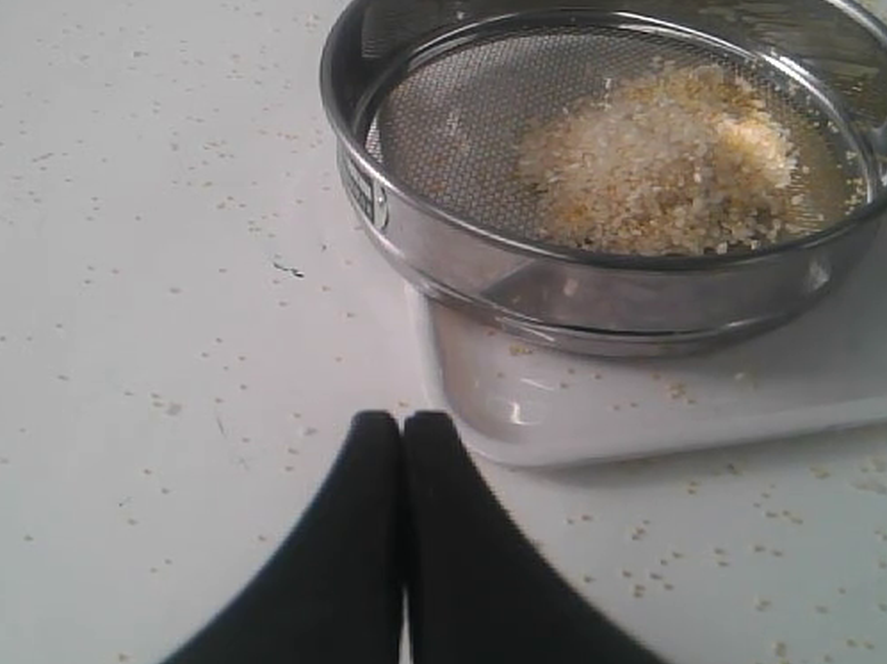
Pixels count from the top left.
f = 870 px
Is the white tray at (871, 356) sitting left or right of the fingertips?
Right
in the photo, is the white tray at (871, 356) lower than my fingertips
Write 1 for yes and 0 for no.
0
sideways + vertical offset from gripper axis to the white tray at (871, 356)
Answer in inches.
Right: 6.0 inches / down: 2.4 inches
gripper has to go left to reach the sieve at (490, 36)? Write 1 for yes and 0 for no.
0
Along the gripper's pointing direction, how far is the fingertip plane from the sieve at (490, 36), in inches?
11.9 inches
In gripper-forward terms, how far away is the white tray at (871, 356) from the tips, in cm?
15.2 centimetres
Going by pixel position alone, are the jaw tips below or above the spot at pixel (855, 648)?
Above
